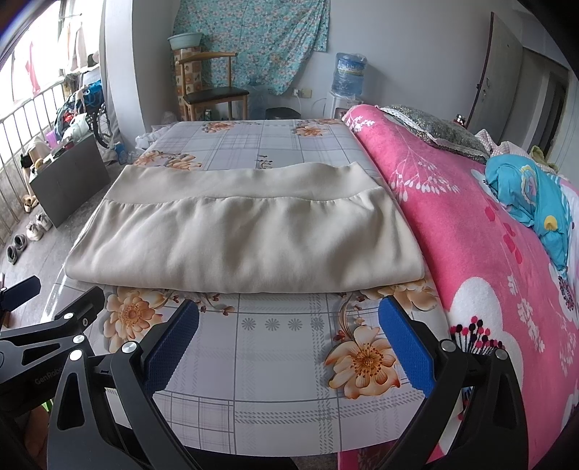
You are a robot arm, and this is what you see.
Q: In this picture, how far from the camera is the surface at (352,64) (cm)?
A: 128.6 cm
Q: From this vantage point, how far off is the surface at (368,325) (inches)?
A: 8.9 in
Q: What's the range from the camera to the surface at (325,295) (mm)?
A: 253 mm
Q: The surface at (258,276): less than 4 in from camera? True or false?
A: false
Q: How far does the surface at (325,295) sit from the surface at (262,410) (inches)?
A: 5.8 in
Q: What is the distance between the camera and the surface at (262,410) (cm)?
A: 16.3 cm
